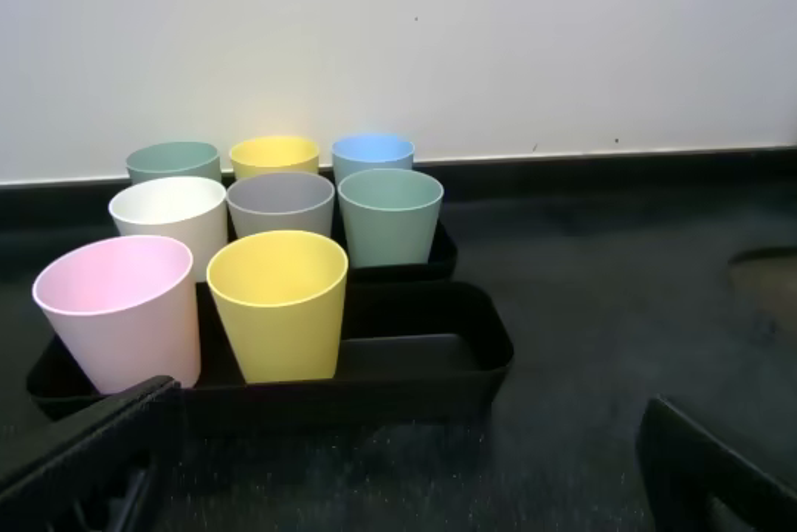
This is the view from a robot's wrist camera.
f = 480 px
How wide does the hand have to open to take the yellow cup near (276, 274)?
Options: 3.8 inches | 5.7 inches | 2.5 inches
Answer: 2.5 inches
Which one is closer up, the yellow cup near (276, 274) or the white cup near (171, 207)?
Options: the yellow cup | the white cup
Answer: the yellow cup
